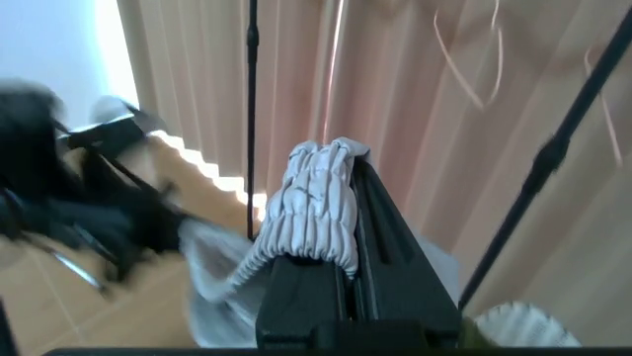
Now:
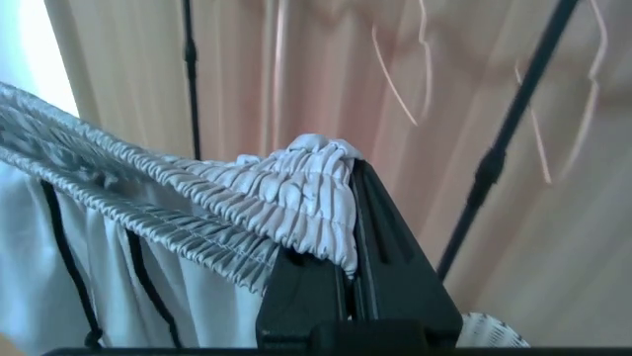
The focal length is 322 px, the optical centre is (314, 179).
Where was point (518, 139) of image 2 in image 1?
[580, 132]
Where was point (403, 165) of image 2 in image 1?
[453, 154]
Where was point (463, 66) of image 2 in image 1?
[527, 55]
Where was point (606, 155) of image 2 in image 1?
out of view
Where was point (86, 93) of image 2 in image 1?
[149, 75]
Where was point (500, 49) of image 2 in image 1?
[569, 38]
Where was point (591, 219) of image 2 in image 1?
out of view
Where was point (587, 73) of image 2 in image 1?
out of view
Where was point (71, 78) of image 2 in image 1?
[137, 60]
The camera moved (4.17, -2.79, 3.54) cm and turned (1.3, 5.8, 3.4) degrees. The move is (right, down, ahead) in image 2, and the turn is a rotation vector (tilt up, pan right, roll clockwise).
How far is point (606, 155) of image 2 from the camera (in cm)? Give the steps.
Same point in image 1: out of view, so can't triangulate
Depth by eye ≈ 58.2 cm
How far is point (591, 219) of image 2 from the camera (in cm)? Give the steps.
Same point in image 1: out of view, so can't triangulate
Depth by eye ≈ 64.5 cm
